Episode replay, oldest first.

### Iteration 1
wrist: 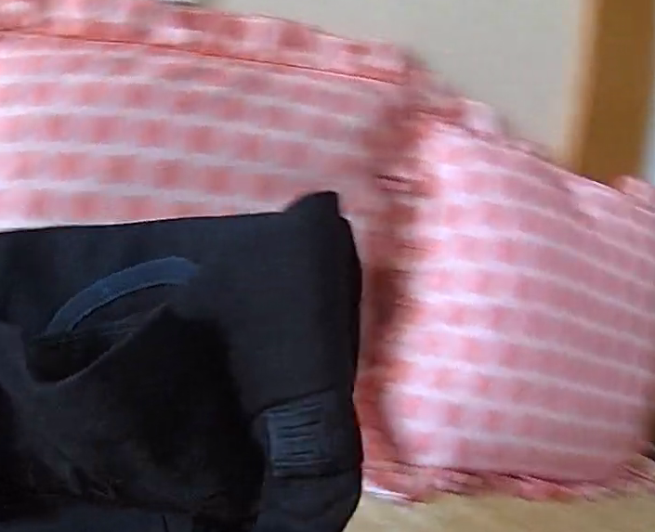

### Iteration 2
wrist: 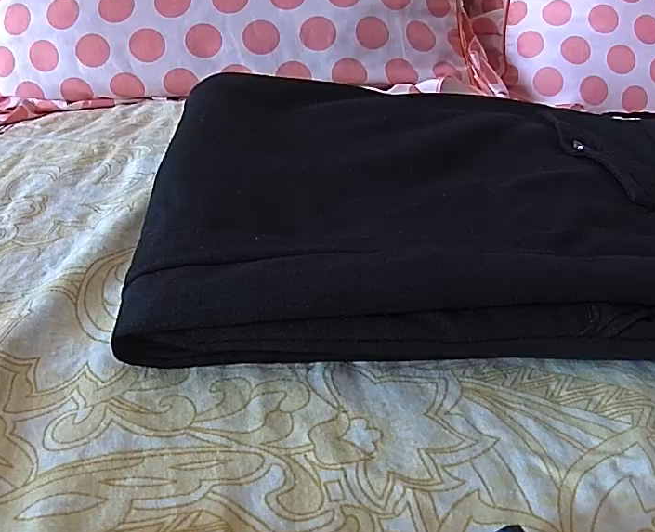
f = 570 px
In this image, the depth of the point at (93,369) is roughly 0.156 m.
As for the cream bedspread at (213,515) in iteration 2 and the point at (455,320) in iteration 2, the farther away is the point at (455,320) in iteration 2.
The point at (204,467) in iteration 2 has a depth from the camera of 0.128 m.
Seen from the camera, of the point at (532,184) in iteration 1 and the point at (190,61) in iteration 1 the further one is the point at (532,184) in iteration 1.
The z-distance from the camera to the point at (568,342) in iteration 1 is 0.611 m.
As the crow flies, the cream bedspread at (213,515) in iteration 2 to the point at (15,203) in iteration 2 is 0.219 m.
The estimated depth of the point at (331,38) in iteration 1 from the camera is 0.635 m.
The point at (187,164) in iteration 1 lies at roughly 0.516 m from the camera.
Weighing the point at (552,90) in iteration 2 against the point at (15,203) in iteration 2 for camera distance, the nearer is the point at (15,203) in iteration 2.
